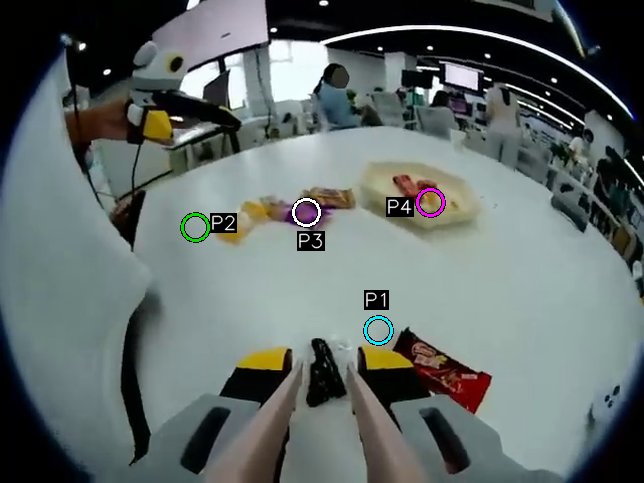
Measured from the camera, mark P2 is 29.0 cm away.
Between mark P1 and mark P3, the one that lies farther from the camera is mark P3.
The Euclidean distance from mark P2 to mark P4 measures 37.3 cm.
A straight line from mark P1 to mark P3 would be 17.2 cm long.
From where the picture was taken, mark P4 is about 30.6 cm away.
